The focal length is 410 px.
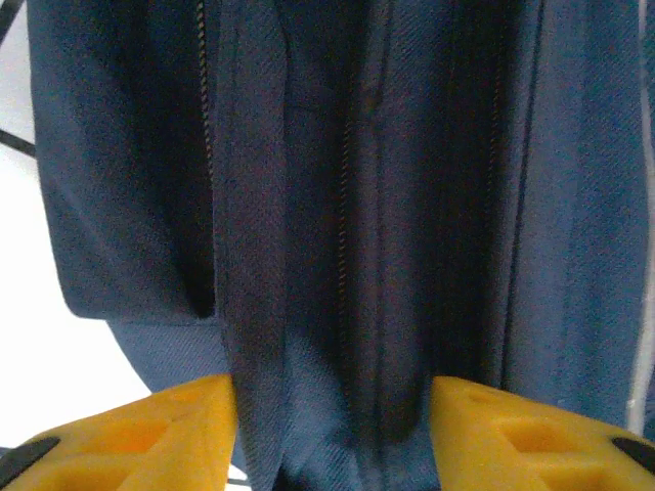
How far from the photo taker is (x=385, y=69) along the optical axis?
9.7cm

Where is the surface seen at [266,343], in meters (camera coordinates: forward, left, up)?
(0.094, 0.014, -0.022)

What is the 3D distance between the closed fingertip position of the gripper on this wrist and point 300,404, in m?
0.020

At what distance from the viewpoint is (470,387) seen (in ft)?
0.274

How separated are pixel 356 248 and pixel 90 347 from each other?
11.0 centimetres

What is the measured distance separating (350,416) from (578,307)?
0.068 metres

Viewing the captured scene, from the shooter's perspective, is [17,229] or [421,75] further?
[17,229]

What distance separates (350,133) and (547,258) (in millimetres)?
57

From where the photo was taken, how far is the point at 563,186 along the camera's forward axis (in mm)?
98

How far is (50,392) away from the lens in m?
0.144

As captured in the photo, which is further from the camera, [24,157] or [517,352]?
[24,157]

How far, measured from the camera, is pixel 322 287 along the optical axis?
10.8cm

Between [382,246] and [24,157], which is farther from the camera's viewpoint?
[24,157]

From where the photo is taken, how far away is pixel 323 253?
0.350ft

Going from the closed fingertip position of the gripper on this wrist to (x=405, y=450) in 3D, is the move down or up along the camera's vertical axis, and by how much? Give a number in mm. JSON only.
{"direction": "down", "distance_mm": 22}

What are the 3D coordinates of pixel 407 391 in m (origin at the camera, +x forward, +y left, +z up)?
(0.109, -0.022, -0.039)

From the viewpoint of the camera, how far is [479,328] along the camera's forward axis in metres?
0.108

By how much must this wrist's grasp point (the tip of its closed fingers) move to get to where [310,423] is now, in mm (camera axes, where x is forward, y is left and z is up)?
(17, 6, -14)

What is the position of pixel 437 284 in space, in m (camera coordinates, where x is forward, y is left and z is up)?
(0.110, -0.030, -0.010)

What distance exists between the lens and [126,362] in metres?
0.154

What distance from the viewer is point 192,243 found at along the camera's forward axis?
0.107 metres

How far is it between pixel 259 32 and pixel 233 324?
2.54 inches

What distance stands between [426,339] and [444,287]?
1.5cm

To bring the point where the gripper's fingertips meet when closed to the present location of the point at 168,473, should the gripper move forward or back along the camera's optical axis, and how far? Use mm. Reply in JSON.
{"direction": "back", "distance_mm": 37}

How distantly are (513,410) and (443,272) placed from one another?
4.3cm
